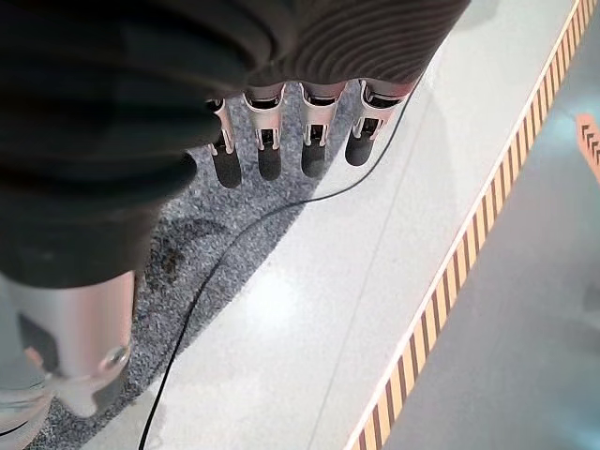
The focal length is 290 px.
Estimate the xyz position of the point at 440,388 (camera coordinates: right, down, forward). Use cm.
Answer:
(39.0, 37.6, 76.0)

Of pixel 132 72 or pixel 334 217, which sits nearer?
pixel 132 72

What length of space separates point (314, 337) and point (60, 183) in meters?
0.615

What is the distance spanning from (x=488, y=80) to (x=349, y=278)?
0.716m

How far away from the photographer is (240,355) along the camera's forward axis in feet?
1.832

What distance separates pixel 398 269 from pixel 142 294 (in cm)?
54.8

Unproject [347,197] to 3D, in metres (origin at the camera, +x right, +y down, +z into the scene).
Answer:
(0.134, -0.094, 0.652)

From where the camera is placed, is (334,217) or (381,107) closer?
(381,107)

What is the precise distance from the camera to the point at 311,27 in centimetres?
7.3

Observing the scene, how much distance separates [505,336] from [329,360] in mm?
578

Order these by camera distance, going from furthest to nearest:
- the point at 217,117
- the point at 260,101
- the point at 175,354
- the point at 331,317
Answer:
1. the point at 331,317
2. the point at 175,354
3. the point at 260,101
4. the point at 217,117

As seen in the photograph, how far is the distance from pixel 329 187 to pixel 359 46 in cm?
56.2

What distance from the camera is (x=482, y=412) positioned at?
816 millimetres

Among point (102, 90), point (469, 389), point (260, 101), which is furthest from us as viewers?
point (469, 389)

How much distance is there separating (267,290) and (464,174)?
2.040 feet

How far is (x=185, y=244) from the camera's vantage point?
510 mm

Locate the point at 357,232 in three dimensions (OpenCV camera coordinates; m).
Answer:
(0.159, -0.016, 0.662)

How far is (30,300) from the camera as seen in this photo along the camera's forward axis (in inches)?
2.11

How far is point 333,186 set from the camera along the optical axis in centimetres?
63.8

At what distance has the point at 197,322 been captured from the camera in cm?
52.4

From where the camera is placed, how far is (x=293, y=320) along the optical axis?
23.62 inches

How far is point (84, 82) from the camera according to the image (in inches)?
1.78

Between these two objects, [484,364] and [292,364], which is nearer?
[292,364]
